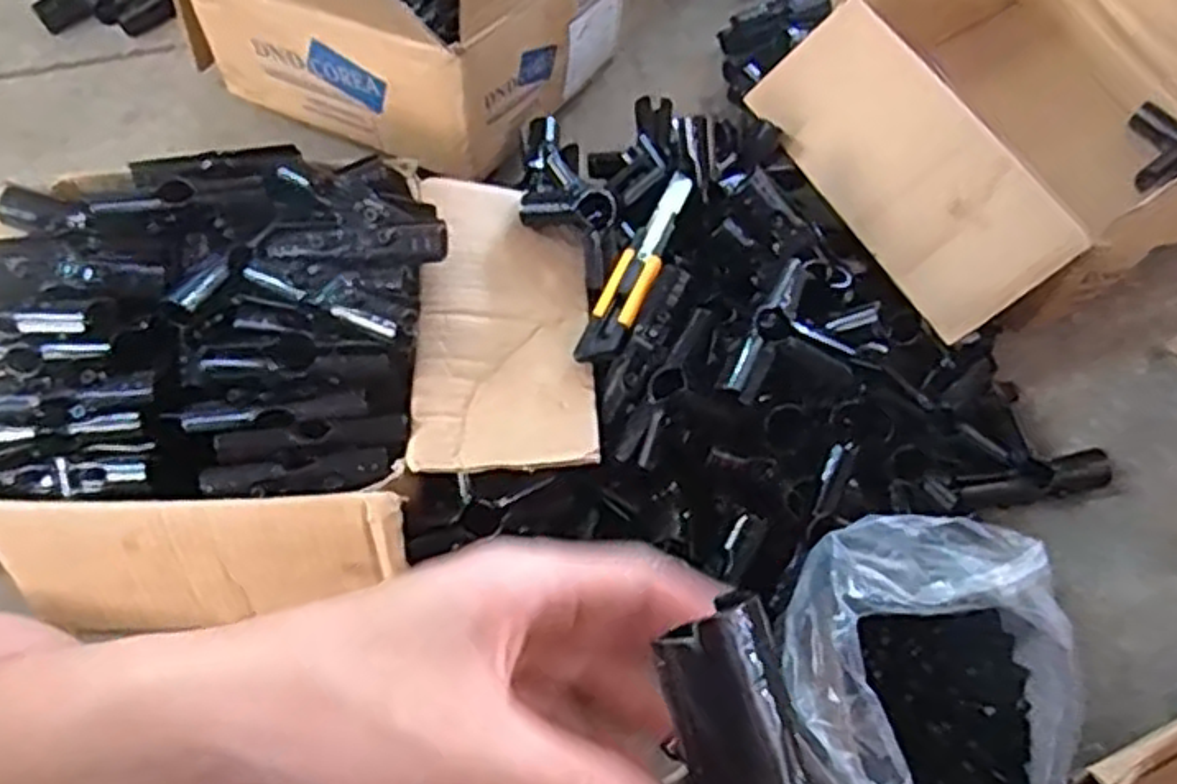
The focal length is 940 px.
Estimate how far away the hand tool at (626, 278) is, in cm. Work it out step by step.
Edge pixels: (685, 174), (591, 361)
True span across the line of sight ≈ 16.6 cm
Span in pixels = √((685 - 591)² + (361 - 174)²) = 209 px
Distance from the camera = focal length · true span / span in pixels = 940 · 16.6 / 209 = 74.7 cm
